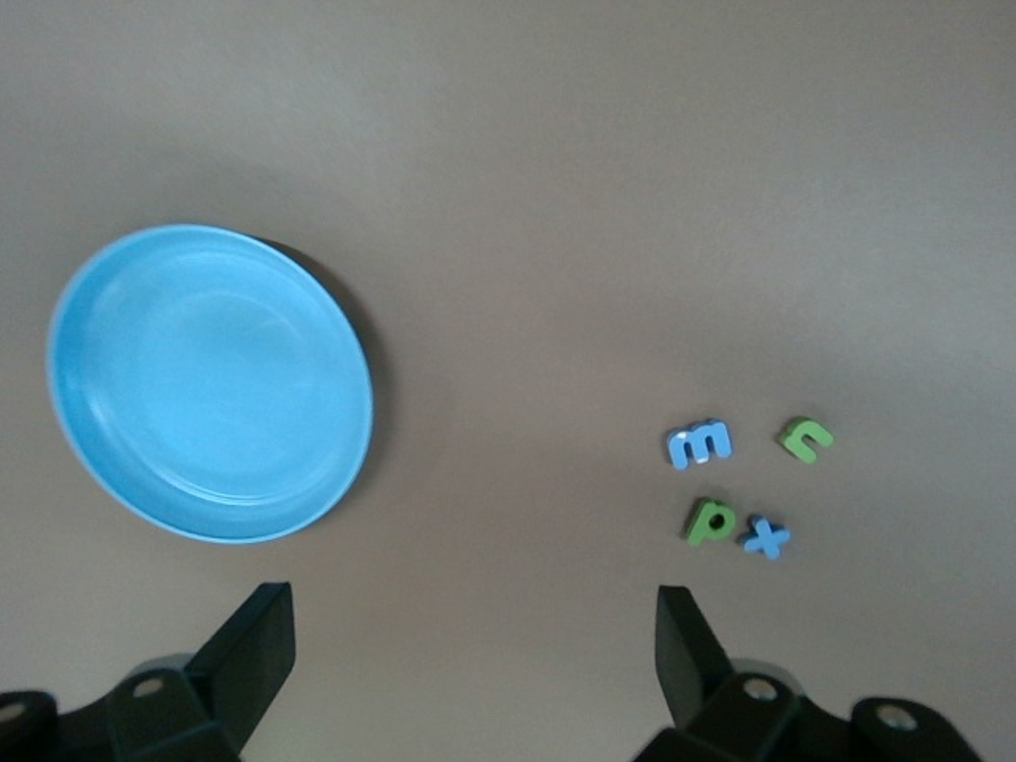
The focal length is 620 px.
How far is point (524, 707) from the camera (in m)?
0.448
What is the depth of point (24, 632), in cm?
45.4
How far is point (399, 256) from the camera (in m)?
0.366
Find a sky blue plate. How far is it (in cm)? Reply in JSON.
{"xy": [210, 380], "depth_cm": 38.7}
